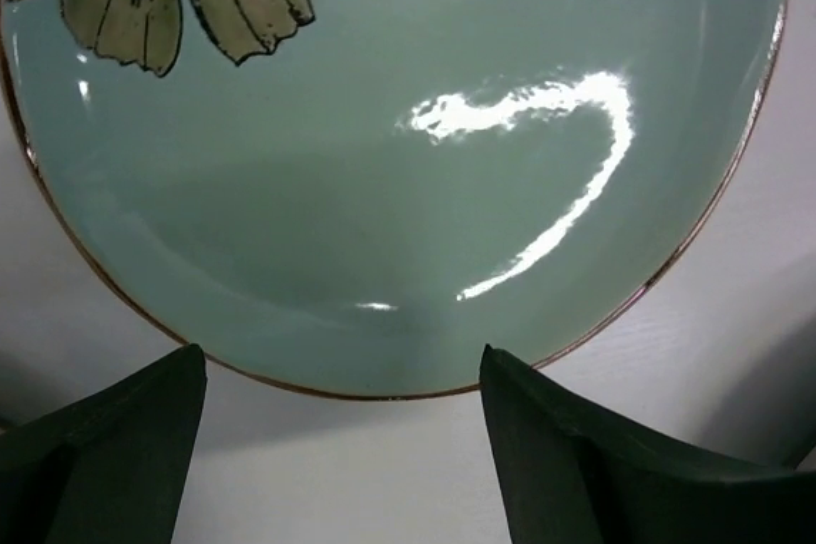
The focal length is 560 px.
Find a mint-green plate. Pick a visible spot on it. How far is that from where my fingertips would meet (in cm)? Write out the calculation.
Where the fingertips would meet: pixel (340, 359), depth ≈ 14.9 cm
Mint-green plate: pixel (355, 167), depth ≈ 16.5 cm
Forward = object depth - fingertip depth = 16.5 - 14.9 = 1.6 cm
Right of the fingertips ≈ 0.4 cm
Down from the fingertips ≈ -5.5 cm
Total distance = √(forward² + right² + down²) = √(1.6² + 0.4² + (-5.5)²) = 5.7 cm
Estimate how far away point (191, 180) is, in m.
0.162
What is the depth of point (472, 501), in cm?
21.2
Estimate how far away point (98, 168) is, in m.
0.156
